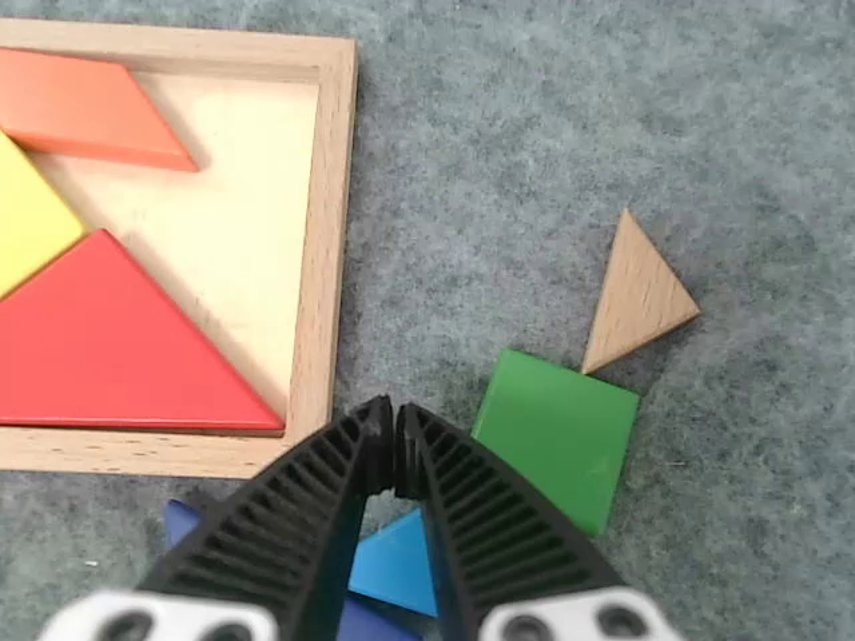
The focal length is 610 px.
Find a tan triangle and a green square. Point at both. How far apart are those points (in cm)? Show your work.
Tan triangle: pixel (645, 301), depth ≈ 16.0 cm
Green square: pixel (559, 423), depth ≈ 14.7 cm
Gap across the image ≈ 4.0 cm
Depth gap = 16.0 - 14.7 = 1.3 cm
Straight-line distance = √(gap across the image² + depth gap²) = √(4.0² + 1.3²) = 4.2 cm
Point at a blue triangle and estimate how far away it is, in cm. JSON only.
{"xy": [390, 573], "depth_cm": 13.7}
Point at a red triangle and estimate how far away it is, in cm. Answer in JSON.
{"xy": [99, 353], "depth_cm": 14.7}
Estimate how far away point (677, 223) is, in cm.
17.2
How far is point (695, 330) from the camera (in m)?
0.16
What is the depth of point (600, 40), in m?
0.19
